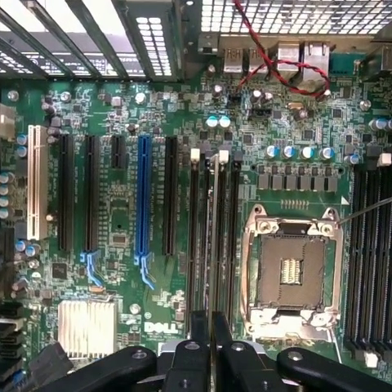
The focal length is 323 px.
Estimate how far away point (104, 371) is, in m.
0.085
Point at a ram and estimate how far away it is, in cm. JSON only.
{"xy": [212, 237], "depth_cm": 24.8}
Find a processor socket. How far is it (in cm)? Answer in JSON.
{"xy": [291, 265], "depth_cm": 25.0}
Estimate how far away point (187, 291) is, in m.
0.253
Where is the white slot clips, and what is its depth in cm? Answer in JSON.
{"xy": [225, 155], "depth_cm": 23.0}
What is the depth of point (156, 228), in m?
0.253
